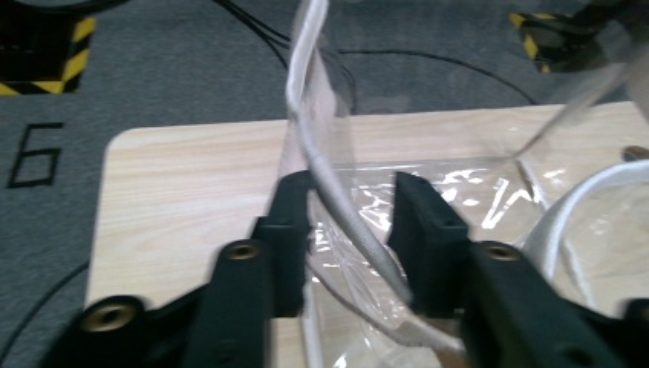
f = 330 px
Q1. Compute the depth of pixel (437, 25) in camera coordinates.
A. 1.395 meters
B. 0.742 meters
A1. A. 1.395 meters

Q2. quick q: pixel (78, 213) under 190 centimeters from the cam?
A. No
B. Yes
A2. B. Yes

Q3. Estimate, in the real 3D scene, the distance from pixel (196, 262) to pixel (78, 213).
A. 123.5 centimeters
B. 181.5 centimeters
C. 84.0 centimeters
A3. C. 84.0 centimeters

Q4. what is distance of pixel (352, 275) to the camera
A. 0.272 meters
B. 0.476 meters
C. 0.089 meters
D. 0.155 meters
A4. A. 0.272 meters

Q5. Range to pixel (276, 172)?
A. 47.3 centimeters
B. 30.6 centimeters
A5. B. 30.6 centimeters

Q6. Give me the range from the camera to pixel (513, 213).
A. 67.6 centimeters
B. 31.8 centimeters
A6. B. 31.8 centimeters

